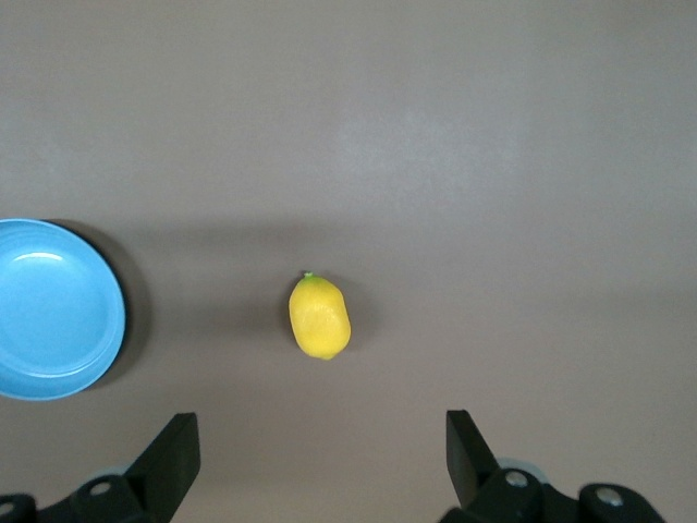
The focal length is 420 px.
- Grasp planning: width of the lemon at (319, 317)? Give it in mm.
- 60mm.
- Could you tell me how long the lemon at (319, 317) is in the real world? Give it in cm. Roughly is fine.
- 9cm.
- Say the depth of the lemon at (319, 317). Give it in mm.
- 421mm.
